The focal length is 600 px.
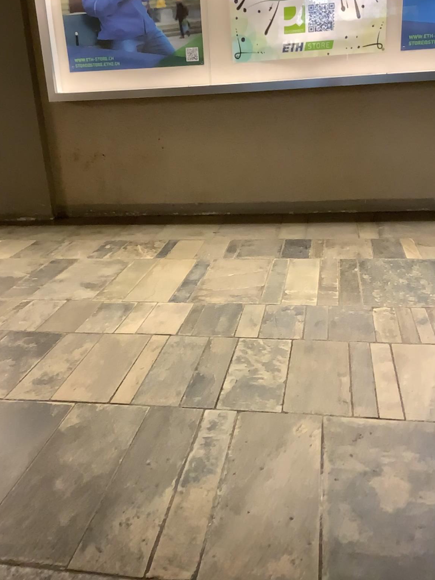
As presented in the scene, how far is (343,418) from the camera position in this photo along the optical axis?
1565mm

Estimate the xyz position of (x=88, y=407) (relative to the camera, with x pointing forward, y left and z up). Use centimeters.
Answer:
(168, 36, -33)

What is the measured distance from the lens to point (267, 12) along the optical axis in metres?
3.27

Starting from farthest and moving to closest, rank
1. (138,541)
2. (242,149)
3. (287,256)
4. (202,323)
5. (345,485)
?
(242,149), (287,256), (202,323), (345,485), (138,541)

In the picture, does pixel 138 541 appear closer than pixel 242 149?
Yes

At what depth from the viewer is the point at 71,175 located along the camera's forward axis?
3863 millimetres

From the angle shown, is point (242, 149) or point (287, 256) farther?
point (242, 149)

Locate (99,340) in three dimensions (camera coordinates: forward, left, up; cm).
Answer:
(209, 41, -18)

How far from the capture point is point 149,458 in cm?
145

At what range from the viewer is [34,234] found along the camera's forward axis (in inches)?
143

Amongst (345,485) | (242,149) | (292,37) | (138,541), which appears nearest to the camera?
(138,541)

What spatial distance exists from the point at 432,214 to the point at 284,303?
162 cm

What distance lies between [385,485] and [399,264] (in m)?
1.54

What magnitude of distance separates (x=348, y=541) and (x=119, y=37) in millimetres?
3126

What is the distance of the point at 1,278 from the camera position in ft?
9.16

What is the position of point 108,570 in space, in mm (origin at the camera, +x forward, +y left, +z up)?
(1136, 206, -525)

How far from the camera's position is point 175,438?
1.52m

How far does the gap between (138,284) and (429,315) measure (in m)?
1.20

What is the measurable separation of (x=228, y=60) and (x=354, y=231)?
1222mm

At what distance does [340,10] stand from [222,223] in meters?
1.36

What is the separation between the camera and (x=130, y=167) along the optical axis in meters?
3.78

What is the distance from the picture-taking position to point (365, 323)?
2.12 metres
